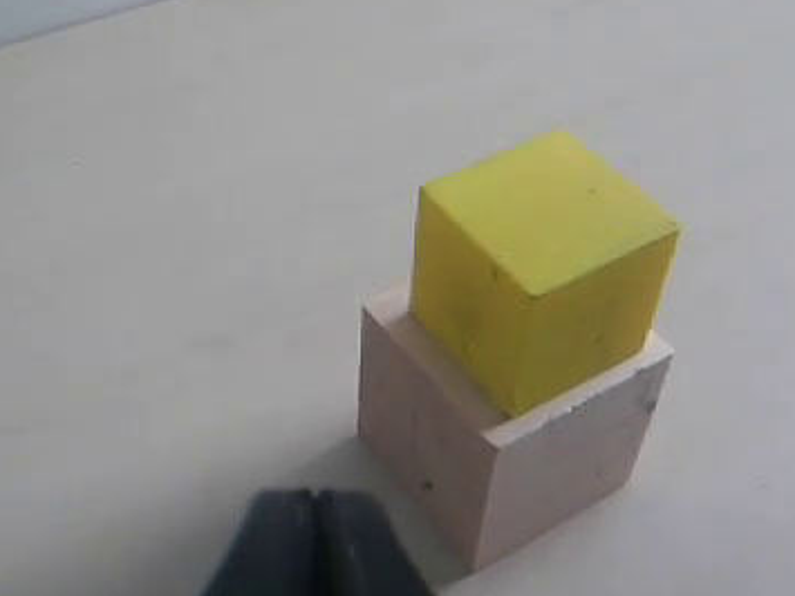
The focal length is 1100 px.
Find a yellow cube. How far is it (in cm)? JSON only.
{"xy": [545, 252], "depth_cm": 33.4}
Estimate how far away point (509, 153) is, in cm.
36.7
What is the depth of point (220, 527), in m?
0.428
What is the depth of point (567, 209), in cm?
34.8
